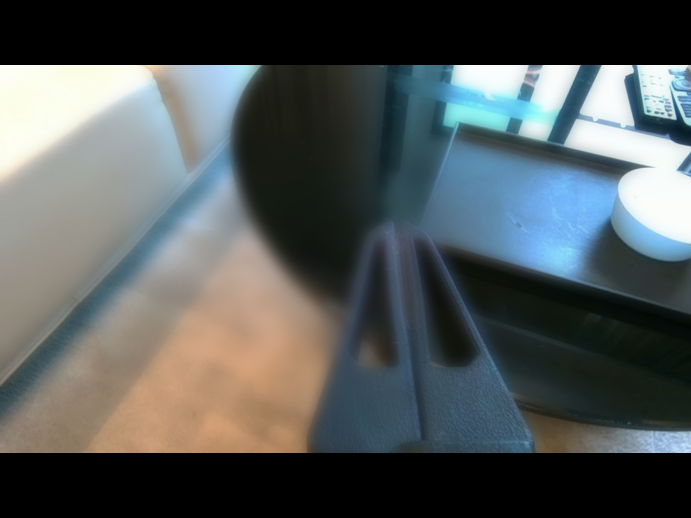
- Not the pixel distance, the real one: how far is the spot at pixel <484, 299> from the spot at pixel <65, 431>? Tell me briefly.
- Looks like 79.9 cm.
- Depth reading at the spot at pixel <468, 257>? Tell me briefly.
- Close to 44.4 cm.
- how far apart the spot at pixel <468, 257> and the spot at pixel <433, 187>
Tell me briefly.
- roughly 12.2 cm
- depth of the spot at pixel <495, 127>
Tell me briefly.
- It's about 62.7 cm away.
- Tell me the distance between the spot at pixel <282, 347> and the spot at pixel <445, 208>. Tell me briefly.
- Straight line: 51.2 cm.
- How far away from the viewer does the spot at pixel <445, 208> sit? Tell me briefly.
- It's about 50.5 cm away.
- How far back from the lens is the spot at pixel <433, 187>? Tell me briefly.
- Approximately 52.7 cm.
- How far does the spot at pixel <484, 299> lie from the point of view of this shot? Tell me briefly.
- Estimated at 42.6 cm.
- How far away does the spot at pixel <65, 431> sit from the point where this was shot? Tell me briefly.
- Somewhere near 79.2 cm.
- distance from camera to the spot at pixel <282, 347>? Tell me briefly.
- I'd say 88.2 cm.
